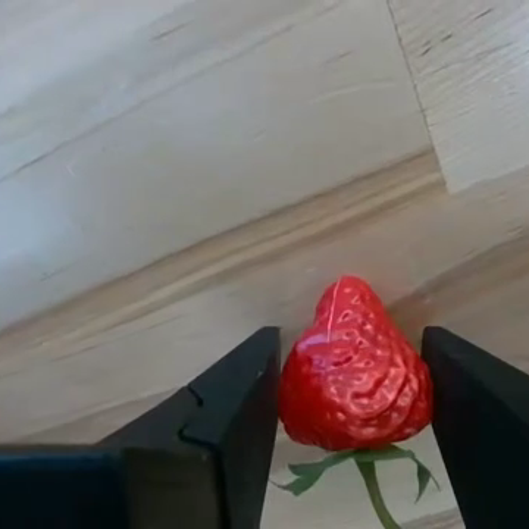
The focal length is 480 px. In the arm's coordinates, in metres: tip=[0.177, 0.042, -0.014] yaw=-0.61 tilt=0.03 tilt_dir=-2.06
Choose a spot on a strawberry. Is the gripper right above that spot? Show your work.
Strawberry: at (356, 369)
Where the gripper would land: (360, 351)
Gap right in the picture ≈ -0.002 m
Gap up in the picture ≈ 0.007 m, after correcting for the viewing angle (in raw pixels, the point is below the landing spot)
Picture right, in the arm's axes = (cos(yaw), sin(yaw)) = (cos(-0.61), sin(-0.61)) = (0.820, -0.573)
Picture up, in the arm's axes = (-sin(yaw), cos(yaw)) = (0.573, 0.820)
Move = gap right * picture right + gap up * picture up = -0.002 * (0.820, -0.573) + 0.007 * (0.573, 0.820) = (0.002, 0.007) m
Target = tip + move = (0.177, 0.042) + (0.002, 0.007) = (0.179, 0.049) m
Length of the move = sqrt(0.002^2 + 0.007^2) = 0.007 m
Lined up (within 0.02 m)? 0.007 < 0.02, so yes
